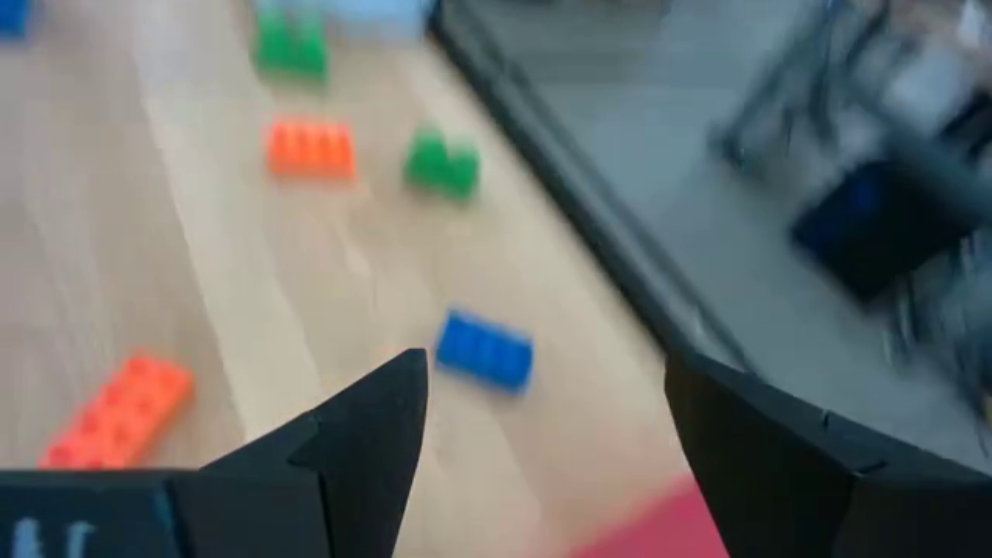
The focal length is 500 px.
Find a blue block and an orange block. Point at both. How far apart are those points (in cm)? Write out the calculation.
Blue block: at (481, 349), depth ~ 33.0 cm
Orange block: at (115, 428), depth ~ 23.7 cm
Difference in the image plane ~ 17.4 cm
Depth difference = 33.0 - 23.7 = 9.3 cm
Distance = sqrt(difference in the image plane**2 + depth difference**2) = sqrt(17.4**2 + 9.3**2) = 19.7 cm
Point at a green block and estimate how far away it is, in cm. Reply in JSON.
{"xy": [290, 51], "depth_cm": 44.8}
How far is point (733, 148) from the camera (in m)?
2.476
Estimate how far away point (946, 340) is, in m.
2.055
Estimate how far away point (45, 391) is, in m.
0.254
